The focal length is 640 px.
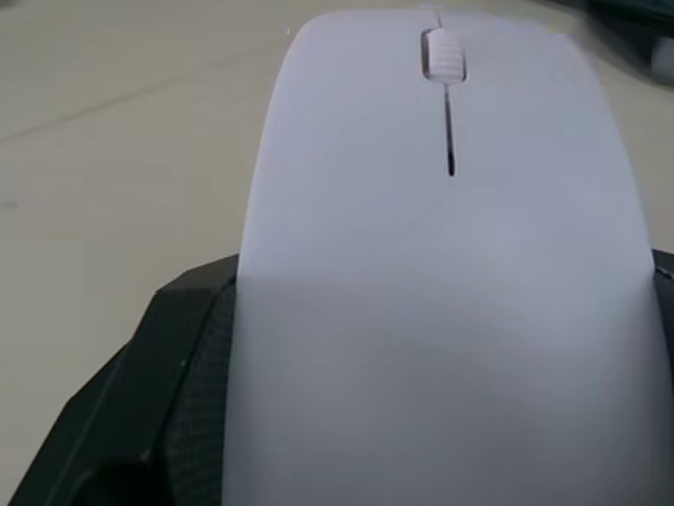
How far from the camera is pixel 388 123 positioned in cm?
9.2

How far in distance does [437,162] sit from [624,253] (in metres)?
0.027

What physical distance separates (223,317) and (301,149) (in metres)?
0.027

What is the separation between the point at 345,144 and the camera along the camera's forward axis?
9.0cm

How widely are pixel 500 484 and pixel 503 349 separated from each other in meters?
0.015

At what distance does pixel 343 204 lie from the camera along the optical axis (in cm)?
8.4

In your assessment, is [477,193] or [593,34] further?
[593,34]

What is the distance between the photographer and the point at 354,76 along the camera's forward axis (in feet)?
0.329

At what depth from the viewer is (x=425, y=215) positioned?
82mm

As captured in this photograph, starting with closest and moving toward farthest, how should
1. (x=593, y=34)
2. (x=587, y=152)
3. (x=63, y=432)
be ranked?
(x=63, y=432)
(x=587, y=152)
(x=593, y=34)

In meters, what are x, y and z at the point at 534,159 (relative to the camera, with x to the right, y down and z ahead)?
(0.028, -0.013, 0.087)

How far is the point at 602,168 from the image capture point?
0.287 ft

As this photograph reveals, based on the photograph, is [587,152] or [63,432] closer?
[63,432]

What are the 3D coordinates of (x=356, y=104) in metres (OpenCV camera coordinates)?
(0.003, -0.023, 0.096)

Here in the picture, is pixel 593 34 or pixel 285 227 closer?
pixel 285 227

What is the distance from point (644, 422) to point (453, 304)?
26 millimetres

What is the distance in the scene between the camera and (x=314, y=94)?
0.099m

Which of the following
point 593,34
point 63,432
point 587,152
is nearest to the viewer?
point 63,432

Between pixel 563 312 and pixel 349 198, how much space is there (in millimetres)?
31

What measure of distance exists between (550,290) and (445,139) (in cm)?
2.7

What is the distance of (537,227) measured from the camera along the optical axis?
0.080 metres

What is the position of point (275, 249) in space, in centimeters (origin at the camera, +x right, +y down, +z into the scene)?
(-0.8, -0.1, 8.3)

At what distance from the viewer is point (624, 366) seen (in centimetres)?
7.3
